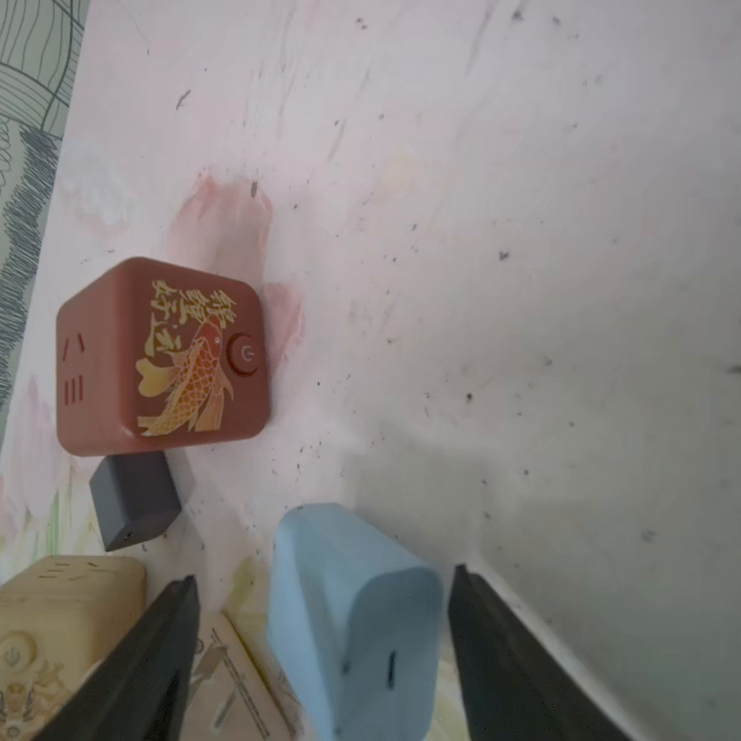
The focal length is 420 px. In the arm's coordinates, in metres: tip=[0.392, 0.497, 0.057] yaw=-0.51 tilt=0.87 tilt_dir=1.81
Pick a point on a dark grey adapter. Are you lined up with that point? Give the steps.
Dark grey adapter: at (133, 508)
Going straight down, the gripper lands at: (322, 599)
Error right in the picture ≈ -0.121 m
Error up in the picture ≈ 0.001 m
Picture right, in the arm's axes = (cos(yaw), sin(yaw)) = (cos(-0.51), sin(-0.51)) = (0.873, -0.488)
Picture up, in the arm's axes = (-sin(yaw), cos(yaw)) = (0.488, 0.873)
Move = error right × picture right + error up × picture up = -0.121 × (0.873, -0.488) + 0.001 × (0.488, 0.873) = (-0.105, 0.060) m
New position = tip + move = (0.392, 0.497) + (-0.105, 0.060) = (0.287, 0.557) m
Distance to move = √((-0.105)² + 0.060²) = 0.121 m
Lined up (within 0.02 m)? 0.121 ≥ 0.02, so no
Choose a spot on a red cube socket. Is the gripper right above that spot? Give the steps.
Red cube socket: at (162, 352)
Going straight down, the gripper lands at: (322, 599)
Error right in the picture ≈ -0.055 m
Error up in the picture ≈ 0.057 m
Picture right, in the arm's axes = (cos(yaw), sin(yaw)) = (cos(-0.51), sin(-0.51)) = (0.873, -0.488)
Picture up, in the arm's axes = (-sin(yaw), cos(yaw)) = (0.488, 0.873)
Move = error right × picture right + error up × picture up = -0.055 × (0.873, -0.488) + 0.057 × (0.488, 0.873) = (-0.020, 0.077) m
New position = tip + move = (0.392, 0.497) + (-0.020, 0.077) = (0.372, 0.574) m
Distance to move = √((-0.020)² + 0.077²) = 0.080 m
Lined up (within 0.02 m)? 0.080 ≥ 0.02, so no
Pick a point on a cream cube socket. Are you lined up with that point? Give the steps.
Cream cube socket: at (47, 627)
Going straight down, the gripper lands at: (322, 599)
Error right in the picture ≈ -0.130 m
Error up in the picture ≈ -0.038 m
Picture right, in the arm's axes = (cos(yaw), sin(yaw)) = (cos(-0.51), sin(-0.51)) = (0.873, -0.488)
Picture up, in the arm's axes = (-sin(yaw), cos(yaw)) = (0.488, 0.873)
Move = error right × picture right + error up × picture up = -0.130 × (0.873, -0.488) + (-0.038) × (0.488, 0.873) = (-0.132, 0.030) m
New position = tip + move = (0.392, 0.497) + (-0.132, 0.030) = (0.260, 0.527) m
Distance to move = √((-0.132)² + 0.030²) = 0.135 m
Lined up (within 0.02 m)? 0.135 ≥ 0.02, so no
